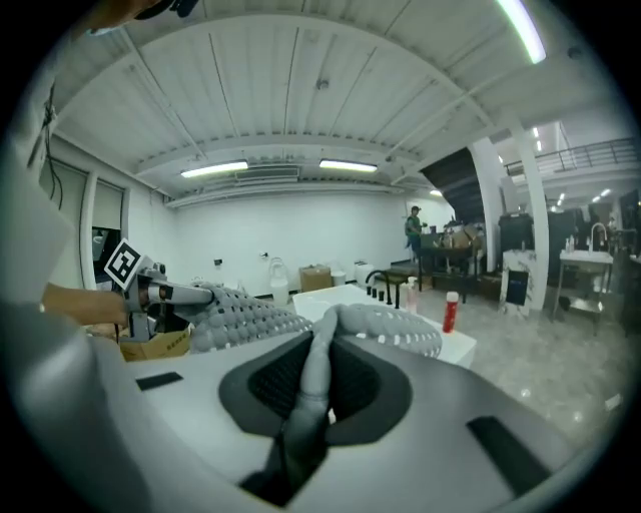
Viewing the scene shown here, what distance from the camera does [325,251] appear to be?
12.581 ft

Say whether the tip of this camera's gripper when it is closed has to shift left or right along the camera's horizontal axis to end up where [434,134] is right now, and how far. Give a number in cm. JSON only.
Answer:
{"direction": "right", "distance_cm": 204.3}

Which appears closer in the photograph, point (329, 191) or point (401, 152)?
point (401, 152)

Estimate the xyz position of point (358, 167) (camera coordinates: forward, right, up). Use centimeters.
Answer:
(262.2, 68.2, 174.3)

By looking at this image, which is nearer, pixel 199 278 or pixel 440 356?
pixel 440 356

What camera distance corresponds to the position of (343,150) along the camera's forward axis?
2.548 metres

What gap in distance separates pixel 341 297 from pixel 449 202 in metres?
4.263

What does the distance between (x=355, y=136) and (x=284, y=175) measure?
1550 mm

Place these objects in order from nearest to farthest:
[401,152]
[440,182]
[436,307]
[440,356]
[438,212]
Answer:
[440,356], [436,307], [401,152], [440,182], [438,212]

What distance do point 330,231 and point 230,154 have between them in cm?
275.9

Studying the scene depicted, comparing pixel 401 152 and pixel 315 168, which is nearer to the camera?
pixel 401 152

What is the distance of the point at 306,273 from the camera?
302.7cm

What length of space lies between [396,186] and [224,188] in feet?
14.684

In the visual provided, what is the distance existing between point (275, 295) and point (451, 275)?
3.391m

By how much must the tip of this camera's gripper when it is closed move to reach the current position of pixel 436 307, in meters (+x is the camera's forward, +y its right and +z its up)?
(1.928, 1.835, -0.740)

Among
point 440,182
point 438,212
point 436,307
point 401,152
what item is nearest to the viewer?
point 436,307

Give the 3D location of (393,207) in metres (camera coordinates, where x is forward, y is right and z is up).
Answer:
(4.384, 2.221, 1.582)

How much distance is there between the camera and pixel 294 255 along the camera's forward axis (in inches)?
143.23

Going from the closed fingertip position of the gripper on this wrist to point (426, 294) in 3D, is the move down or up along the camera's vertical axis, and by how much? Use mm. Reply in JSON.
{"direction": "down", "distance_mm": 654}

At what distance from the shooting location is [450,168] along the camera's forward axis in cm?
251.8

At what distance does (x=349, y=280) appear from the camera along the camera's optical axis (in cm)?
405.4

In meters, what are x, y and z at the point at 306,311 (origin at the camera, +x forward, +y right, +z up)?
(1.226, -0.133, -0.448)

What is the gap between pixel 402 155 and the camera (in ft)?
8.260

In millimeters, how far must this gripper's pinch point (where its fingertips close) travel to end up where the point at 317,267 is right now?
3302

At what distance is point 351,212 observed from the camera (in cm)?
399.6

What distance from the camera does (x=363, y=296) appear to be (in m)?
1.428

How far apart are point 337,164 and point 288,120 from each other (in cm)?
111.8
